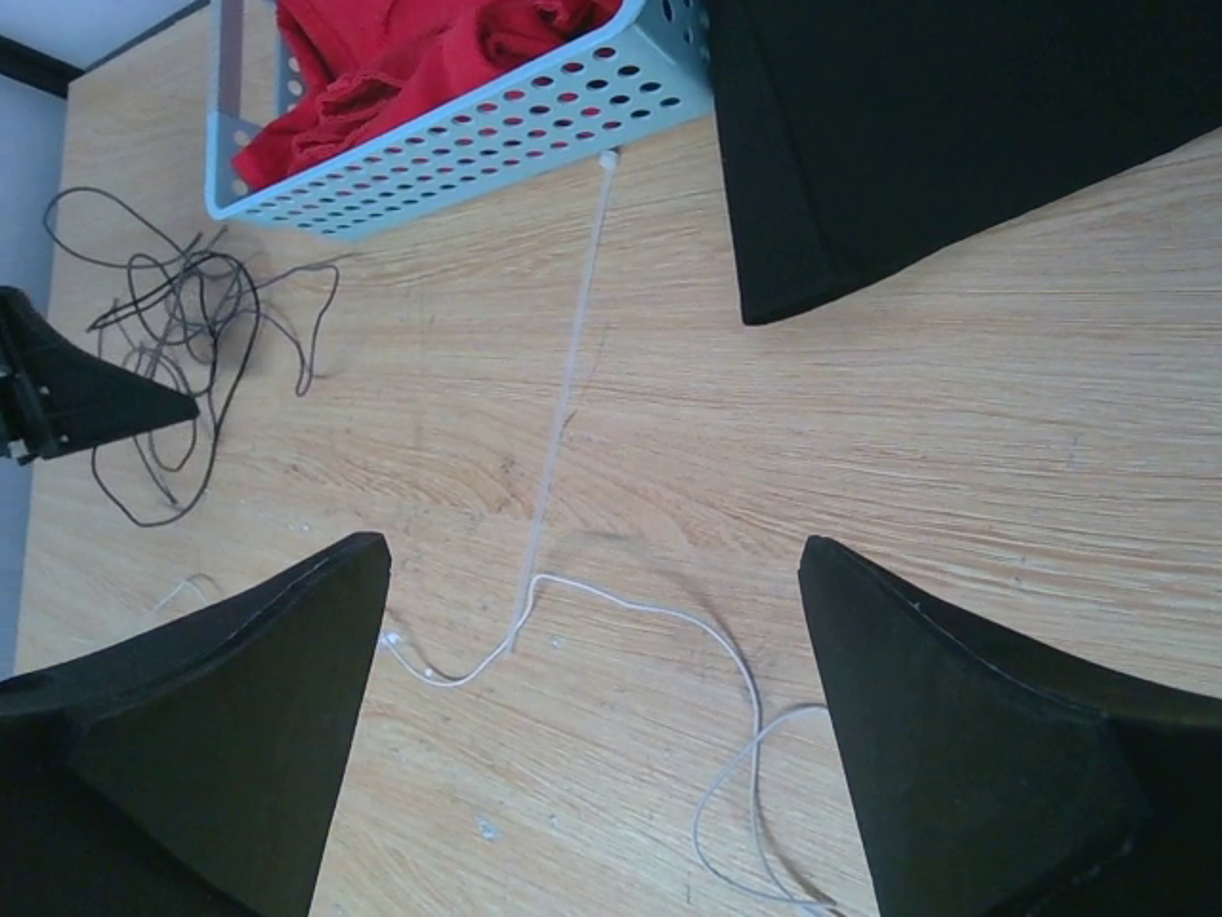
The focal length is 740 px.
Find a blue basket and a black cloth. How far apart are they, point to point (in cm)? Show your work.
Blue basket: pixel (625, 81), depth ≈ 28.6 cm
Black cloth: pixel (888, 128), depth ≈ 25.0 cm
Gap in the image plane ≈ 9.4 cm
Depth gap = 28.6 - 25.0 = 3.6 cm
Total distance = √(gap in the image plane² + depth gap²) = √(9.4² + 3.6²) = 10.1 cm
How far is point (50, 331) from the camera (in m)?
0.433
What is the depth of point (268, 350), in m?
0.519
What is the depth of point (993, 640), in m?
0.087
